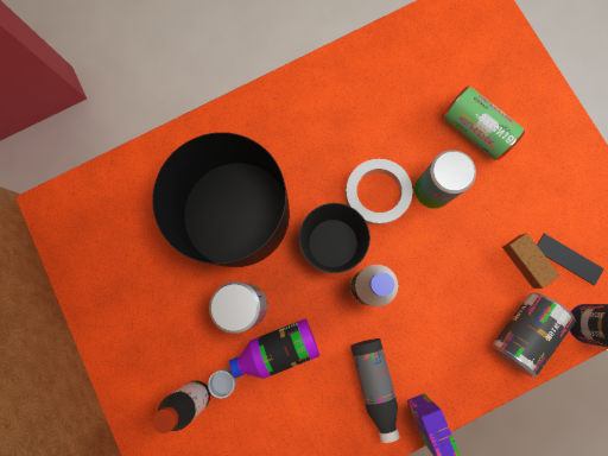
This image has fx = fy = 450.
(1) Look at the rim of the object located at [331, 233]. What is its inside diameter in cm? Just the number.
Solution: 10.6
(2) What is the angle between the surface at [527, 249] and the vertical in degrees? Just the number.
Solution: 90
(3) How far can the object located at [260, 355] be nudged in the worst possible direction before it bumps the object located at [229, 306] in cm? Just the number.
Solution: 1.7
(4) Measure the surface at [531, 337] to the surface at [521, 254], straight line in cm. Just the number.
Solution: 13.3
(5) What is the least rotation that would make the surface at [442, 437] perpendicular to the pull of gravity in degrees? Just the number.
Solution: 0
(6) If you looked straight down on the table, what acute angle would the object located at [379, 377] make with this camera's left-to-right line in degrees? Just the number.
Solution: 76
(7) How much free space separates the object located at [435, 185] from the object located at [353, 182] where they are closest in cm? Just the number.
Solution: 0.8
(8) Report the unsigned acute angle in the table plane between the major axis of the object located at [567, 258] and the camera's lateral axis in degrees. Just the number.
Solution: 33
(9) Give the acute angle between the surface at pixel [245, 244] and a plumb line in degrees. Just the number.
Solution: 90
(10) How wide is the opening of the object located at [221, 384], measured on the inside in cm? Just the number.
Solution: 3.8
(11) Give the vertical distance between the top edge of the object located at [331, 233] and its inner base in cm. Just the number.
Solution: 7.7
